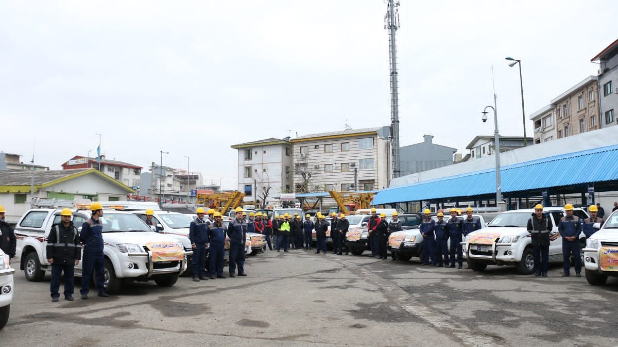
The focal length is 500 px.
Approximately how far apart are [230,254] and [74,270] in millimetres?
3872

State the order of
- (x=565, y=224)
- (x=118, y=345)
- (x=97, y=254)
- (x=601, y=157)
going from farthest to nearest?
(x=601, y=157) > (x=565, y=224) > (x=97, y=254) > (x=118, y=345)

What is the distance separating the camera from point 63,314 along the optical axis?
7.97m

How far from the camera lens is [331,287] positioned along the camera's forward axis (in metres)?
11.0

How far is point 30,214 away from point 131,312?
18.7 feet

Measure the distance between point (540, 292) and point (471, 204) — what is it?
86.6 feet

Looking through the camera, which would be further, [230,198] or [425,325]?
[230,198]

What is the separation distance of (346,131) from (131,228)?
2045 inches

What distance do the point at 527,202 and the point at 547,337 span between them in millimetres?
27217

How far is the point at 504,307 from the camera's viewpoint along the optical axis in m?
8.52

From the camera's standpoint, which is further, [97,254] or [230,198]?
[230,198]

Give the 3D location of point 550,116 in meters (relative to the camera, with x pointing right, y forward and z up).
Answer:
(27.52, 57.09, 6.51)

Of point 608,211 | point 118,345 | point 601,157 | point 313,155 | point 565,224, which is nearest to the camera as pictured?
point 118,345

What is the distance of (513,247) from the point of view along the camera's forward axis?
12891mm

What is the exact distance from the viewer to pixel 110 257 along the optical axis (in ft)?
32.2

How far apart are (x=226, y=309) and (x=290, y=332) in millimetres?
2023

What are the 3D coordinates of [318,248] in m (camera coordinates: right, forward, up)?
(0.42, 21.91, -3.28)

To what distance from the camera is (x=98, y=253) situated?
9.53 metres

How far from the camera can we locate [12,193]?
117 ft

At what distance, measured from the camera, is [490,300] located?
364 inches

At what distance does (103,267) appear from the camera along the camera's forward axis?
9.70 m

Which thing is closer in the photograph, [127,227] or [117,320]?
[117,320]

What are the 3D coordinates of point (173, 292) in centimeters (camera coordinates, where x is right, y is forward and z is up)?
(-278, 1031, -244)
